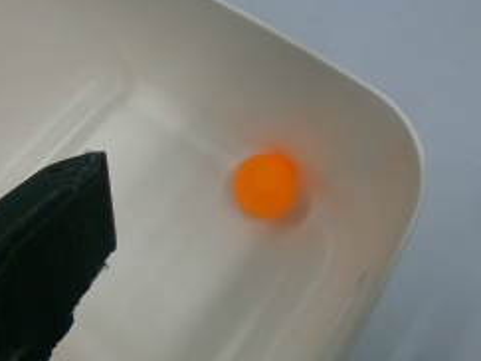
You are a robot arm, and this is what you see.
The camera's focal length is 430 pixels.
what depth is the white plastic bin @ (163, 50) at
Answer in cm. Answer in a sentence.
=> The distance between the lens and the white plastic bin @ (163, 50) is 25.1 centimetres.
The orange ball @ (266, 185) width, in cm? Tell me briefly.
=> The breadth of the orange ball @ (266, 185) is about 4.0 centimetres.
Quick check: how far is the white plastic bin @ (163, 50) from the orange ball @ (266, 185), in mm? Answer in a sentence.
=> A string stretched from the white plastic bin @ (163, 50) to the orange ball @ (266, 185) would measure 100 millimetres.
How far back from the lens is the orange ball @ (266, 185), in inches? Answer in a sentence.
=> The orange ball @ (266, 185) has a depth from the camera of 10.4 inches.
